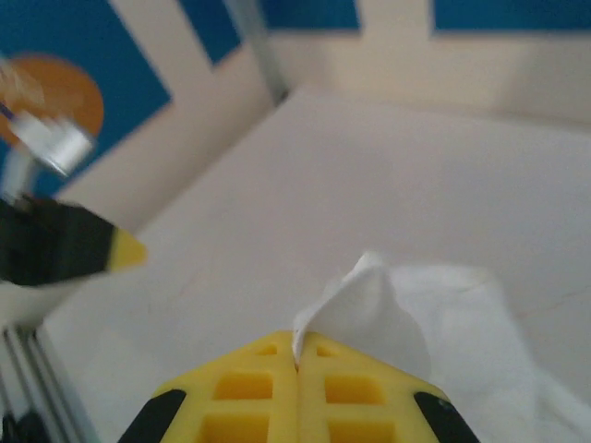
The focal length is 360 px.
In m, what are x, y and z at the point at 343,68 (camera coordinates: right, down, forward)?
(0.096, -0.298, 0.706)

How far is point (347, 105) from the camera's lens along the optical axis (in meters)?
0.73

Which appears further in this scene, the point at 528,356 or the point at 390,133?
the point at 390,133

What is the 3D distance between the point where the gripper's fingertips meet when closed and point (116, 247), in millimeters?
226

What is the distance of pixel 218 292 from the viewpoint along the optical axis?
1.731 feet

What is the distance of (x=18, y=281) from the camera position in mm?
245

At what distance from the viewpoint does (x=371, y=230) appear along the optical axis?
0.51 meters

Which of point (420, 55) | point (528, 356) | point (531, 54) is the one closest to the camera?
point (528, 356)

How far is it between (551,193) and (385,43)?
34.8 centimetres

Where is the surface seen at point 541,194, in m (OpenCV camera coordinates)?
(0.312, -0.034, 0.453)

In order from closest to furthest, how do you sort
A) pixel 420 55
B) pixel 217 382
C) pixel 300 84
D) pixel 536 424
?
pixel 217 382, pixel 536 424, pixel 420 55, pixel 300 84

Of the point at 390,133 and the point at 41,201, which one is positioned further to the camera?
the point at 390,133

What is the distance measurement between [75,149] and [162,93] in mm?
451

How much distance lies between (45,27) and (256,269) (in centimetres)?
47.9

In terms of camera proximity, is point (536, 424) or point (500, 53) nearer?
point (536, 424)

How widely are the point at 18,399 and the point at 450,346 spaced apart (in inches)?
23.33

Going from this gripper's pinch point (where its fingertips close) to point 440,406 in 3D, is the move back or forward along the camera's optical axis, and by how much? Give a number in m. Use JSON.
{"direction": "back", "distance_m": 0.034}

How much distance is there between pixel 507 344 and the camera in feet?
1.17

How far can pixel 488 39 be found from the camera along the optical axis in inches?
19.39

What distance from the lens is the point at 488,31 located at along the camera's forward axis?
0.48 metres

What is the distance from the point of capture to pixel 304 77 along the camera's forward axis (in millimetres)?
802

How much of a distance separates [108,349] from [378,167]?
19.45 inches

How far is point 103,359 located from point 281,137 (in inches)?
19.49

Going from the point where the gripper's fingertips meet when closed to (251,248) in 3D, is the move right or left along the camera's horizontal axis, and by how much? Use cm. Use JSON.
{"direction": "left", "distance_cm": 6.6}

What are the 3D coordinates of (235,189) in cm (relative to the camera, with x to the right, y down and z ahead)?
(-10.9, -5.9, 67.4)

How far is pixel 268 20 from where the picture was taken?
0.75 meters

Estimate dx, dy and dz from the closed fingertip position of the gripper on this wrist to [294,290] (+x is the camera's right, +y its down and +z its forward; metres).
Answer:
(-0.001, 0.058, 0.390)
